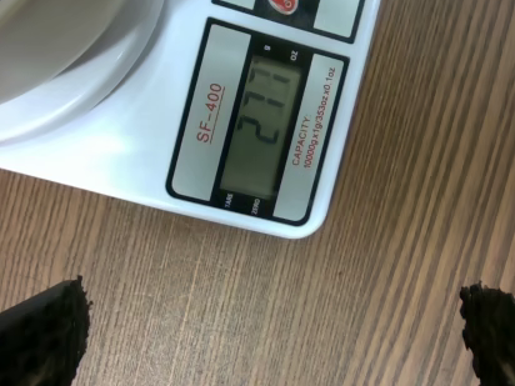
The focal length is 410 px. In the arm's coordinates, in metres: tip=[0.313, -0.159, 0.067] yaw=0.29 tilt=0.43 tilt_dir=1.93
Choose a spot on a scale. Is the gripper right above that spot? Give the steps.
Scale: pixel (325, 206)
Spot straight below the gripper: (289, 245)
Offset right in the picture ≈ 0.014 m
Offset up in the picture ≈ 0.015 m
Picture right, in the arm's axes = (cos(yaw), sin(yaw)) = (cos(0.29), sin(0.29)) = (0.958, 0.286)
Picture up, in the arm's axes = (-sin(yaw), cos(yaw)) = (-0.286, 0.958)
Move = offset right × picture right + offset up × picture up = 0.014 × (0.958, 0.286) + 0.015 × (-0.286, 0.958) = (0.009, 0.018) m
New position = tip + move = (0.313, -0.159) + (0.009, 0.018) = (0.322, -0.141) m
Distance to move = √(0.009² + 0.018²) = 0.02012 m
Lined up (within 0.02 m)? 0.02012 ≥ 0.02, so no
